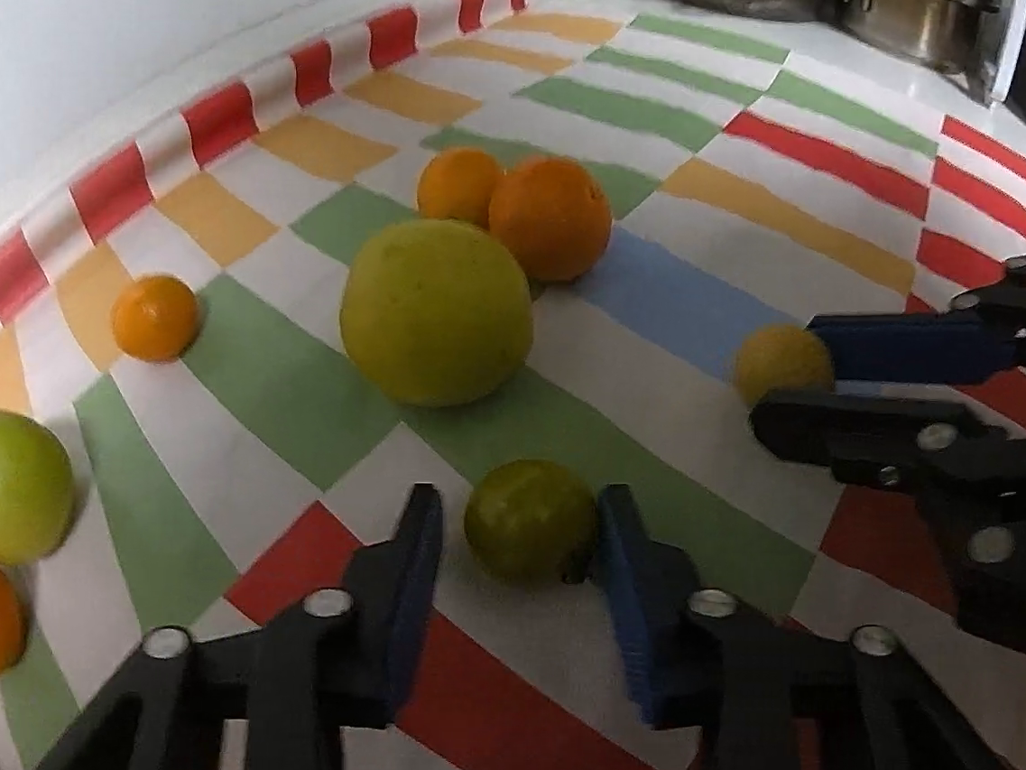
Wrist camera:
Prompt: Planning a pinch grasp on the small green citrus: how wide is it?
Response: 0.028 m

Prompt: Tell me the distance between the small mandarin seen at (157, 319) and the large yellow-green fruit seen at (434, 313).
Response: 0.110 m

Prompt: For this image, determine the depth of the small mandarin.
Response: 0.161 m

